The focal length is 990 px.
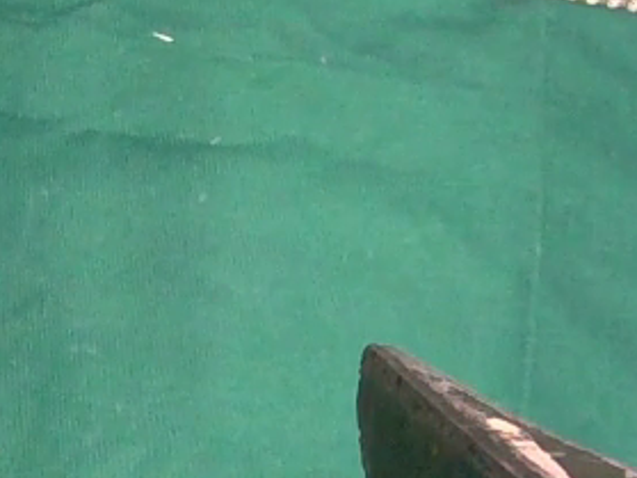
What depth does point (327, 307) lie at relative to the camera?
33.0 centimetres

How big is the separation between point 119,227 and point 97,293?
2.1 cm

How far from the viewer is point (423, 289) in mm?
351

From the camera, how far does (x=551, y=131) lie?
0.383 metres

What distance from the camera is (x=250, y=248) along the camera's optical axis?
31.4 cm

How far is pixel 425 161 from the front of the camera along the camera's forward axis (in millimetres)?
351

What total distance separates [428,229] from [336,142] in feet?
0.152

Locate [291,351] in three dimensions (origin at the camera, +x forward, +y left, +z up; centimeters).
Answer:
(32.3, 1.0, -3.6)

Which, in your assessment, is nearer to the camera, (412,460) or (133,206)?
(412,460)

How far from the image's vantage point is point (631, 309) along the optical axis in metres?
0.406

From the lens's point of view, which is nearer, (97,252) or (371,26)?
(97,252)

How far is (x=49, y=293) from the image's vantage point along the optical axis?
0.276 m

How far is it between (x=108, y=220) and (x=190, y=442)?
73mm

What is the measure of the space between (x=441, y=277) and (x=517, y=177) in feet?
0.158

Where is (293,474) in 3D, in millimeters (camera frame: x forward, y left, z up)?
(323, 9, -76)

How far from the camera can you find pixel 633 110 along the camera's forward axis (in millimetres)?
405

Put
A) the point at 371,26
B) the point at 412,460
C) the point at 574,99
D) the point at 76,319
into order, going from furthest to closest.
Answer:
the point at 574,99
the point at 371,26
the point at 76,319
the point at 412,460

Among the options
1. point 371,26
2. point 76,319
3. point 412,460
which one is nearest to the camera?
point 412,460

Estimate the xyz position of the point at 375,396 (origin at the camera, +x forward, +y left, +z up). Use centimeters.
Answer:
(14.4, -0.7, -2.2)

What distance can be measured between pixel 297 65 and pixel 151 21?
0.052 m

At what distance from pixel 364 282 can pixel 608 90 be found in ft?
0.420

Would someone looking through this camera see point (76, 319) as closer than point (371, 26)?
Yes

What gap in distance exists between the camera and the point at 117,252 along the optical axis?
28.9 centimetres
